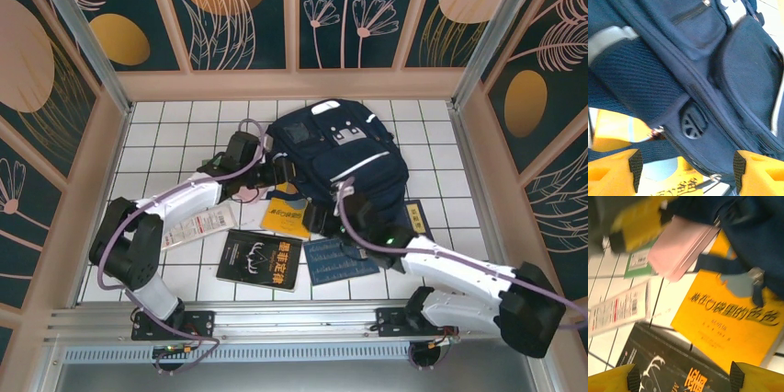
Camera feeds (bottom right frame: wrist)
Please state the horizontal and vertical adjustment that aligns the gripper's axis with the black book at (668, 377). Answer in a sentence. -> Adjust 2.0 centimeters to the left and 12.8 centimeters down.
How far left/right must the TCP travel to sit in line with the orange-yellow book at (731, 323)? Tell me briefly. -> 5.7 centimeters to the right, more or less.
